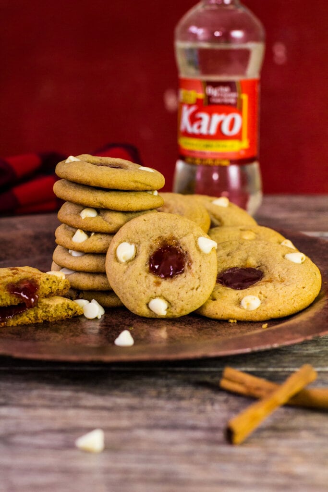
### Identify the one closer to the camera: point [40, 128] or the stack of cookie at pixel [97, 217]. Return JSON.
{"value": "stack of cookie at pixel [97, 217]"}

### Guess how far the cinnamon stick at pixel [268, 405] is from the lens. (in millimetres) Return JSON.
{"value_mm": 473}

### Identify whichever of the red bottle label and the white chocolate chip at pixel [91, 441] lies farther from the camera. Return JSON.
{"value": "red bottle label"}

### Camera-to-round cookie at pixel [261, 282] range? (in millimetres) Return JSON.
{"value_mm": 594}

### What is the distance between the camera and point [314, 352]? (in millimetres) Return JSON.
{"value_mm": 553}

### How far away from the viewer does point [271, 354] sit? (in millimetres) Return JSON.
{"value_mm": 548}

